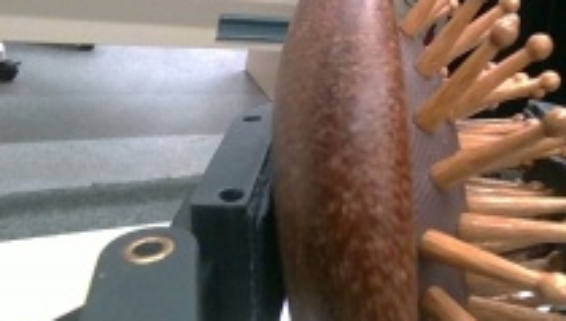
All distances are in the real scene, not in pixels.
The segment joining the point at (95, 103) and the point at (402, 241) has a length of 176 centimeters.
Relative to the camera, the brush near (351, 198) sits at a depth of 7 centimeters.
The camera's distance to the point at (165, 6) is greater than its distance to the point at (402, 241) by 126 centimeters.
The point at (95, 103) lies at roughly 173 centimeters from the camera.
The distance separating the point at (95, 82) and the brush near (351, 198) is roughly 187 centimeters.
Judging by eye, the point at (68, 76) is 183 centimeters from the camera.
